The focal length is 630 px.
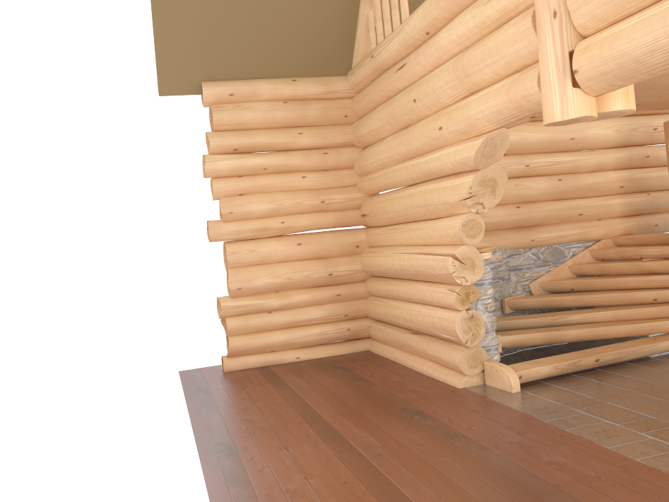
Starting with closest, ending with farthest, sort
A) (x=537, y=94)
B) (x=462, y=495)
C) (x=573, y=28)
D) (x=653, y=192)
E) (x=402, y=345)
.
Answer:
(x=462, y=495)
(x=573, y=28)
(x=537, y=94)
(x=402, y=345)
(x=653, y=192)

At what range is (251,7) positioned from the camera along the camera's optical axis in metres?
8.90

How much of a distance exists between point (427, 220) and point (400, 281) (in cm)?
107

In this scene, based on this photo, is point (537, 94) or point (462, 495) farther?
point (537, 94)

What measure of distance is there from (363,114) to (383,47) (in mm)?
1473

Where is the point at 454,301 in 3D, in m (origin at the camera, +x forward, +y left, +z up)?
(7.12, -1.36, -0.57)

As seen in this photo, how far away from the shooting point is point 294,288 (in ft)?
32.2

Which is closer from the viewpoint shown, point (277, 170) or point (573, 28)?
point (573, 28)

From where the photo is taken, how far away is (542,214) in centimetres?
881

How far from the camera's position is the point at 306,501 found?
4484mm

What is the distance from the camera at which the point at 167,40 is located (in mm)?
8854

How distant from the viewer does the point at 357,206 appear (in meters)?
10.1

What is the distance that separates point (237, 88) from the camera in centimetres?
942

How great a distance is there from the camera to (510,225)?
28.7 feet

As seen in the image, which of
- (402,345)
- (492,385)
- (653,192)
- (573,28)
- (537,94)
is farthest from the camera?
(653,192)

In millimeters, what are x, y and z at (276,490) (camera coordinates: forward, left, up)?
(4745, 441, -1821)

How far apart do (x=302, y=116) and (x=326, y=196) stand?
1.28m

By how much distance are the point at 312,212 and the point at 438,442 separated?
16.9 ft

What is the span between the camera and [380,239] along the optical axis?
9.50 meters

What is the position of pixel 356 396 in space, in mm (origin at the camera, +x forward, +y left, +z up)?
(7282, -255, -1691)

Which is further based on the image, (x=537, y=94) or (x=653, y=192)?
(x=653, y=192)

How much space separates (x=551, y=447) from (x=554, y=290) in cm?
415

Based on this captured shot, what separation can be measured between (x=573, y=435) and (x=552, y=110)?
270 cm
